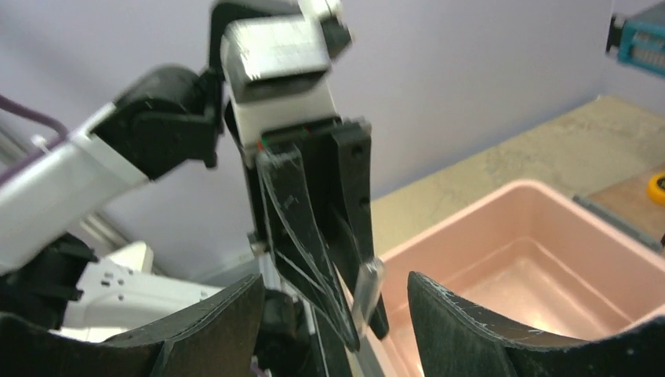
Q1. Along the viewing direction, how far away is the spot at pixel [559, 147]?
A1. Approx. 666 millimetres

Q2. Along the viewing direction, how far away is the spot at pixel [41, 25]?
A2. Approx. 451 millimetres

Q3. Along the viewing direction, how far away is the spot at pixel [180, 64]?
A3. Approx. 515 millimetres

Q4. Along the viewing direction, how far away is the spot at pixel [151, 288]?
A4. Approx. 389 millimetres

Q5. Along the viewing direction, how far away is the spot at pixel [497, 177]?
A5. Approx. 667 millimetres

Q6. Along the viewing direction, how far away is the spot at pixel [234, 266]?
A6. Approx. 759 millimetres

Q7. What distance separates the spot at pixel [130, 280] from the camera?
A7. Approx. 382 millimetres

